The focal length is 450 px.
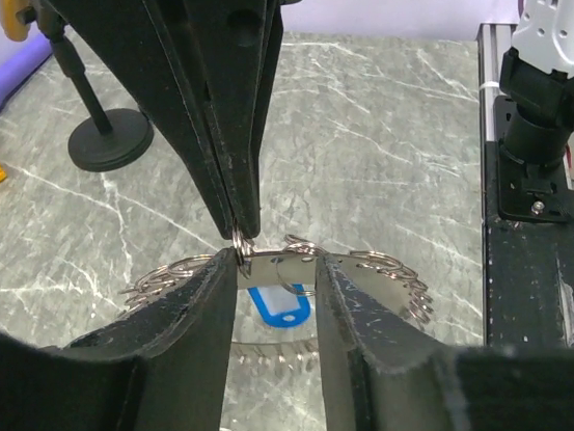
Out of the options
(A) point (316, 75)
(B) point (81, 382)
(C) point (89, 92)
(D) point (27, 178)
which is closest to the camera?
(B) point (81, 382)

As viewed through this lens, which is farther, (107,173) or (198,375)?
(107,173)

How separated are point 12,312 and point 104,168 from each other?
197 millimetres

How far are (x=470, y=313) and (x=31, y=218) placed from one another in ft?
1.605

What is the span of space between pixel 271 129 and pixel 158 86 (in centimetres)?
48.1

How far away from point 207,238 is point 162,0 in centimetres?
40.2

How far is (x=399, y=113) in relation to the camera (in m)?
0.580

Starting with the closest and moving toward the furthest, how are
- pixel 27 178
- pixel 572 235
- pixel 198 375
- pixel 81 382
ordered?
pixel 81 382 → pixel 198 375 → pixel 572 235 → pixel 27 178

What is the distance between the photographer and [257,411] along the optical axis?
1.212 ft

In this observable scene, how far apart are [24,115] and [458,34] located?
68.1cm

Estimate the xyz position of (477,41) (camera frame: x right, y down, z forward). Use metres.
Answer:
(0.303, -0.277, 0.697)

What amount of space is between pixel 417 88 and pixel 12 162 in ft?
1.815

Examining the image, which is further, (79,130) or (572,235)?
(79,130)

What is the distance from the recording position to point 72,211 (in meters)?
0.529

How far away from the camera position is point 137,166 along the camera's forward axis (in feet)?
1.855

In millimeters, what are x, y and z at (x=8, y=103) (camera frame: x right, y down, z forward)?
(-423, -171, 680)

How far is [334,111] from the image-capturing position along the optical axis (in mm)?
594

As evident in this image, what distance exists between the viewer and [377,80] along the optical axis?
62.9 centimetres

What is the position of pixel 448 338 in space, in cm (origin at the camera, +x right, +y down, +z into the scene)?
(14.2, 10.7, 39.0)

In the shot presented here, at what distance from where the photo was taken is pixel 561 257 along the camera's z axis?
0.422m

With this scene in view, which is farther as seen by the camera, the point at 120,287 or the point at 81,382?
the point at 120,287

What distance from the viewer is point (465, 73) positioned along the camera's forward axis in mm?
621

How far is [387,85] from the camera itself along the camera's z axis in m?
0.620
